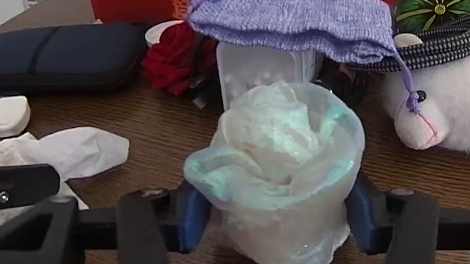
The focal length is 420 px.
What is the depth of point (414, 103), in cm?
19.3
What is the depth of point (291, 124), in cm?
11.5
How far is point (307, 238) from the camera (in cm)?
11.2
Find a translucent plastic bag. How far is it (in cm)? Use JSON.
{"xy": [278, 168], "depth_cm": 10.9}
